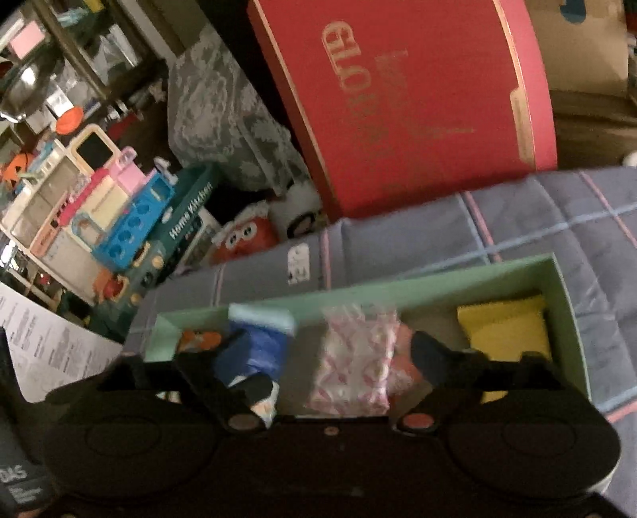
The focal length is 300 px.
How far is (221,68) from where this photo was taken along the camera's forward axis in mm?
649

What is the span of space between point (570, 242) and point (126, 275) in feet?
2.781

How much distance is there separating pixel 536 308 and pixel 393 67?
28.4cm

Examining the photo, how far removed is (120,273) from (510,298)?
32.13 inches

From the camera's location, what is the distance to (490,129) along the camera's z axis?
0.924ft

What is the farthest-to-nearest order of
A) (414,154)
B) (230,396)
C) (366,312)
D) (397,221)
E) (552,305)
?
(414,154)
(397,221)
(366,312)
(552,305)
(230,396)

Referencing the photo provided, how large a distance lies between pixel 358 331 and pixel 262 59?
54.3 centimetres

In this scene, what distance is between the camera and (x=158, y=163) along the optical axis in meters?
0.751

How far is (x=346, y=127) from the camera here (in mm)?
341

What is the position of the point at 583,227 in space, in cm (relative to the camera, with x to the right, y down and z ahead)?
(23.9, -3.4, 20.2)

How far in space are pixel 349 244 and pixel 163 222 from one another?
0.621m

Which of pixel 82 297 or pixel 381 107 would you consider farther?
pixel 82 297

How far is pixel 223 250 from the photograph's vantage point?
2.176 feet

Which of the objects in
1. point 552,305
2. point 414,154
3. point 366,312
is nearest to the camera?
point 552,305

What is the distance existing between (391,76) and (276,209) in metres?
0.490

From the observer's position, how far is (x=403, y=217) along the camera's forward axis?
0.303 meters

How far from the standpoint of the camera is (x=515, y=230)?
23.6cm

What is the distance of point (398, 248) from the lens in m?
0.284

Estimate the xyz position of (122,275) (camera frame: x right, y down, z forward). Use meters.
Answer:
(-0.539, 0.034, 0.629)

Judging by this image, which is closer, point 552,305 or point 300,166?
point 552,305

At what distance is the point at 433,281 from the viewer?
0.630 feet

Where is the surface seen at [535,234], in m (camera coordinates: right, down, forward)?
(0.188, -0.026, 0.223)
